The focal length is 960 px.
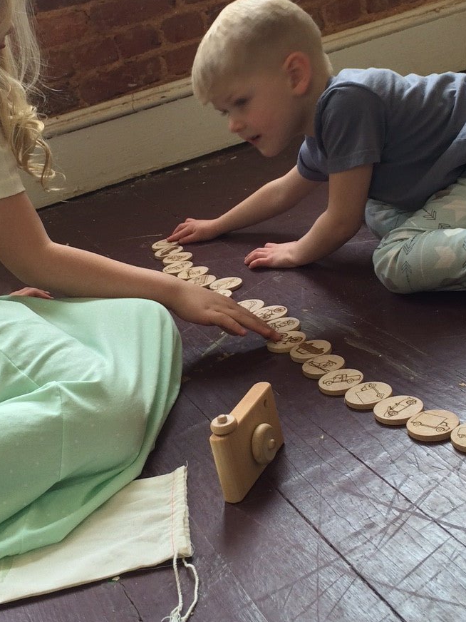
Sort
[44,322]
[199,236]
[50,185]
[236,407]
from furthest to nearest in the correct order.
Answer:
[50,185] > [199,236] > [44,322] > [236,407]

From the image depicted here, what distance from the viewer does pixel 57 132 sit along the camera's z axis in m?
2.72

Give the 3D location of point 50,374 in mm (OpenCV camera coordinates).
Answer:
(-236, 81, 1236)

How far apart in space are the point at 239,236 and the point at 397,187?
1.67 ft

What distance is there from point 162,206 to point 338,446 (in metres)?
1.40

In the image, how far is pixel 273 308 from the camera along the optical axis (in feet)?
5.39

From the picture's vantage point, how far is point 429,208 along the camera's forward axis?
158 centimetres

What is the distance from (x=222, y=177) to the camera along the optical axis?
2579 mm

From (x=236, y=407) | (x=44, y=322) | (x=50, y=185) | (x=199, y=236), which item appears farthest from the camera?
(x=50, y=185)

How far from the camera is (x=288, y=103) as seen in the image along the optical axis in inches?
63.5

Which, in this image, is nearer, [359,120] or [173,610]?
[173,610]

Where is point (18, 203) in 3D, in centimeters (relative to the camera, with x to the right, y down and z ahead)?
(-33, -16, 144)

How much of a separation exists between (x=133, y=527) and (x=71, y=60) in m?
1.90

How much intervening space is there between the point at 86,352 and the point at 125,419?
13 centimetres

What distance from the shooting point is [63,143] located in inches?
108

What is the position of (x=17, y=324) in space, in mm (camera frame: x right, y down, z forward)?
(-299, 19, 1321)

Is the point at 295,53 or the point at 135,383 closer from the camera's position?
the point at 135,383

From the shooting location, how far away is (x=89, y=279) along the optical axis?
4.99 ft

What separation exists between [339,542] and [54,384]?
0.42 m

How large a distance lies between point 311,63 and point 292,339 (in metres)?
0.48

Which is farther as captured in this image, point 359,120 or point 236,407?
point 359,120

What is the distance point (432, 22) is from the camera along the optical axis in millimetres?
3006

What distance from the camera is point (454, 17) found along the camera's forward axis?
9.93ft
